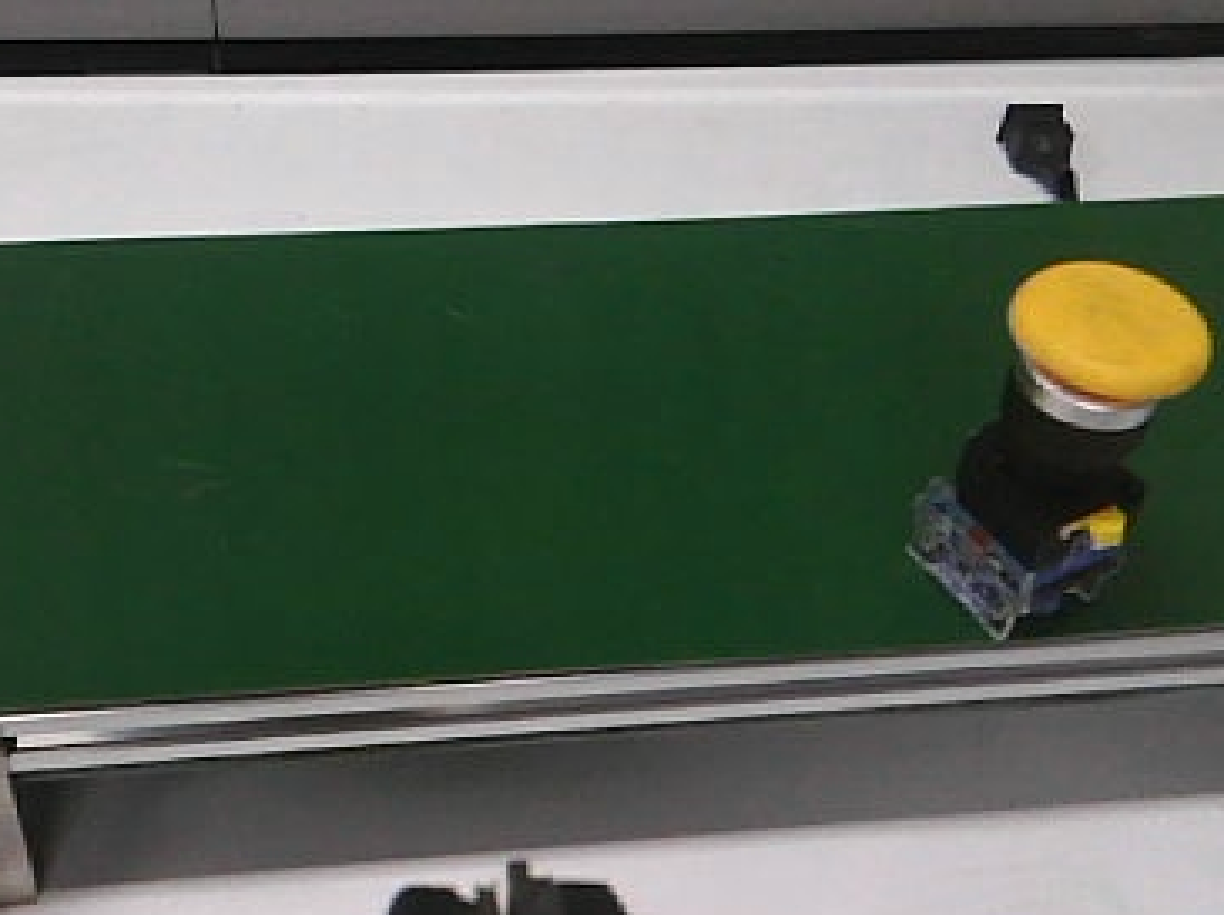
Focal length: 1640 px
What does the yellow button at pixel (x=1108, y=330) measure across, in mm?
38 millimeters wide.
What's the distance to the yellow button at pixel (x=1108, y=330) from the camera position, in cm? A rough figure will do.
About 32 centimeters from the camera.
